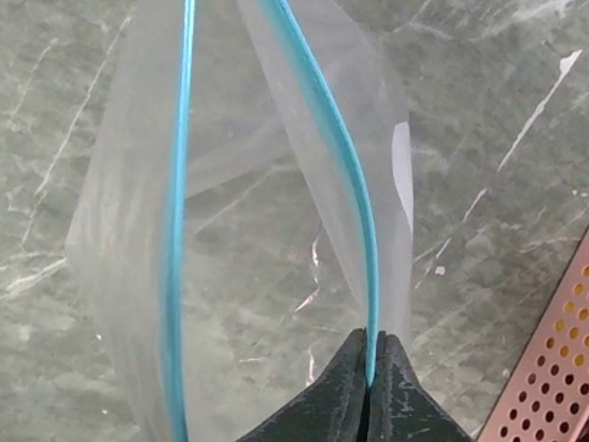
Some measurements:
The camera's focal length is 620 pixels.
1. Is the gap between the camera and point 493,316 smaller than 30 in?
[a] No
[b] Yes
b
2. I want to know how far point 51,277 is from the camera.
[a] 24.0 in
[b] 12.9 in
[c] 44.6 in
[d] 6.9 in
b
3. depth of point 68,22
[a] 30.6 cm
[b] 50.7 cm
a
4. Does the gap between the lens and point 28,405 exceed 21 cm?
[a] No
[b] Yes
b
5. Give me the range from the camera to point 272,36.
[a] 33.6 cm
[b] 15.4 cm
a
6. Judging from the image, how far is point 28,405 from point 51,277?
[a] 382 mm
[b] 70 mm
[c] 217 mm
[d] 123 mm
b
